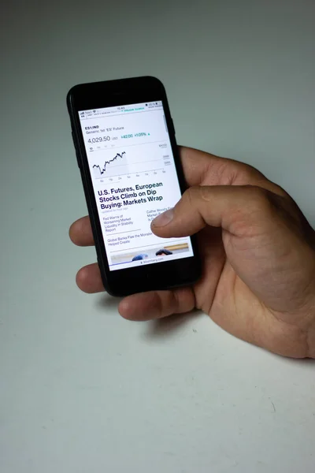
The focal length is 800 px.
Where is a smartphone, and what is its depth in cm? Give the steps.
Location: (131, 182)
Edge pixels: (113, 81), (150, 289)
Size in pixels = sqrt((150 - 113)**2 + (289 - 81)**2) = 211 px
Physical size ~ 13.7 cm
Depth = focal length * physical size / size in pixels = 800 * 13.7 / 211 = 51.9 cm
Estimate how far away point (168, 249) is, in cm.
51.4
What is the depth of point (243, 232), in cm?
46.5
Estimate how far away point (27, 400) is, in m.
0.488
